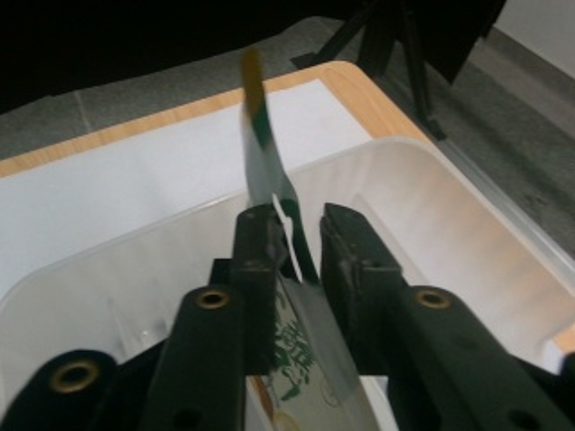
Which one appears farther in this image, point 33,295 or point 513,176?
point 513,176

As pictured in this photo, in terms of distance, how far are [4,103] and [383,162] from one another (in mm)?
1299

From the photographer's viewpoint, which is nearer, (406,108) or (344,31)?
(344,31)

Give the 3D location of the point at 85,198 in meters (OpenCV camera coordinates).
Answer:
(-0.162, -0.014, 0.302)

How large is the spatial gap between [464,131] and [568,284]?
1255 mm

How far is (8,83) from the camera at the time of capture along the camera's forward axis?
1074 millimetres

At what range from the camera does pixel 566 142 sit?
4.305 ft

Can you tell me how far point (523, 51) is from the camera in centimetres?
146.4

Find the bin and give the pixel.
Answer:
(468,234)

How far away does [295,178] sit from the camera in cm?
21.3

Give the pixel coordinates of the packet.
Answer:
(265, 144)

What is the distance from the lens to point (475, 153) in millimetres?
1265

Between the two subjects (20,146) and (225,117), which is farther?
(20,146)

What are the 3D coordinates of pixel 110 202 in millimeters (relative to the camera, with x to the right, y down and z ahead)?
(-141, -11, 303)

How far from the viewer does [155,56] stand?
4.105ft

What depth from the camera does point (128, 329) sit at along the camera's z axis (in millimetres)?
226

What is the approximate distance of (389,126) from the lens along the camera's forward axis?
0.391m

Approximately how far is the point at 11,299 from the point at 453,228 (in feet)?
0.736
